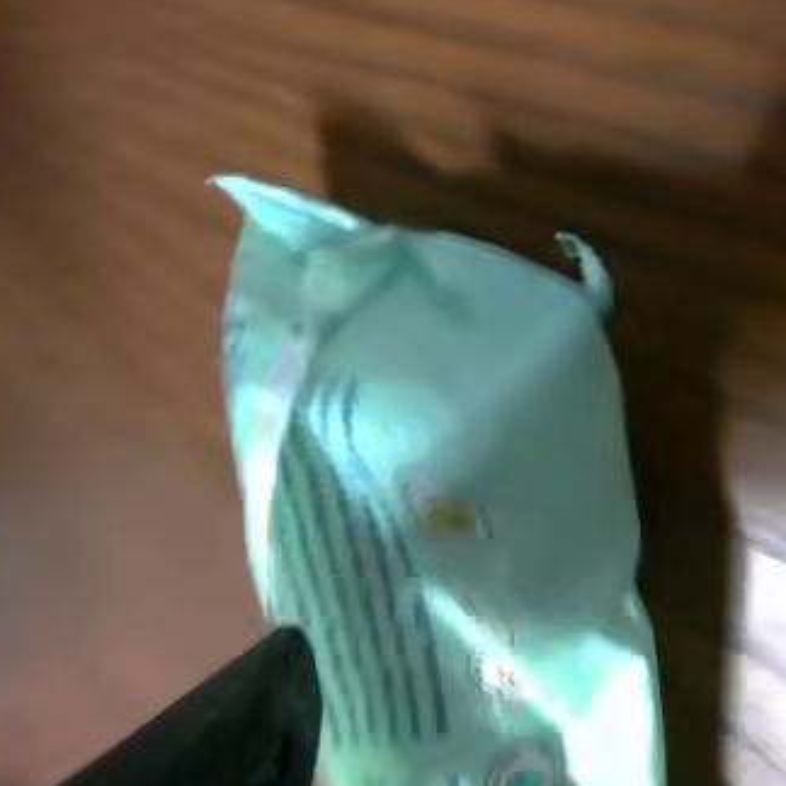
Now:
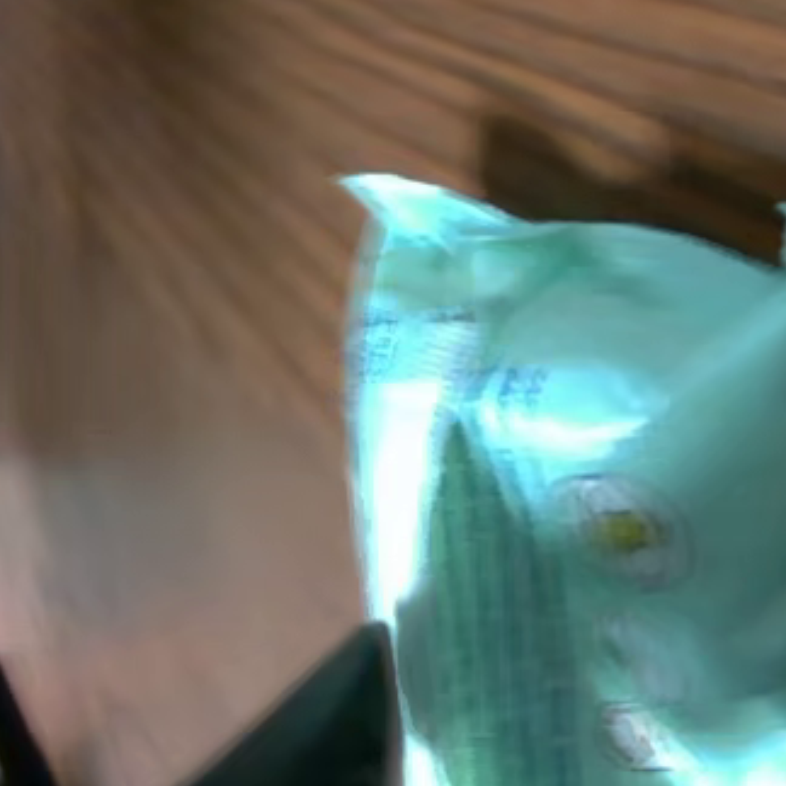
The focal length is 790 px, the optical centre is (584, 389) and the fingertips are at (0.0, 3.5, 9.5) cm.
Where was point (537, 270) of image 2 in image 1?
[363, 284]
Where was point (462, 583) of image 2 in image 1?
[318, 557]
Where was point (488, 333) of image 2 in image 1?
[314, 349]
